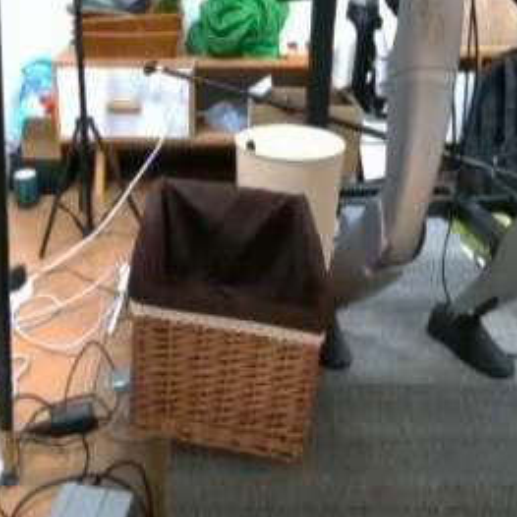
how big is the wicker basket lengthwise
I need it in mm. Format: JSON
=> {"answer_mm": 292}
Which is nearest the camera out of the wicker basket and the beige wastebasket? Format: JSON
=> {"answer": "wicker basket"}
